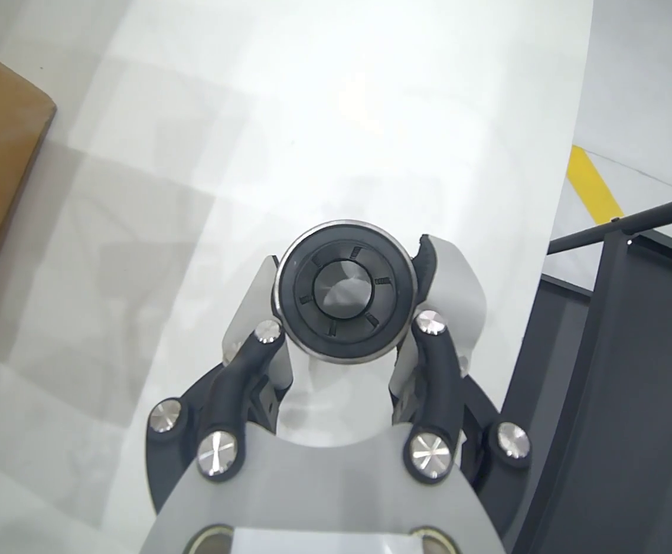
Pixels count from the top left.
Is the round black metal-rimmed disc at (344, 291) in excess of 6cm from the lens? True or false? true
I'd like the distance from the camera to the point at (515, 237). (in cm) 16.6cm
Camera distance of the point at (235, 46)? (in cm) 17.7cm
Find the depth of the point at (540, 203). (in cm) 16.7cm
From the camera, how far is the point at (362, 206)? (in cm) 17.0cm
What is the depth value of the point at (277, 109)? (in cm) 17.4cm
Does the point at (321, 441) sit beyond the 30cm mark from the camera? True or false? false
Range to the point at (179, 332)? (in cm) 17.1cm
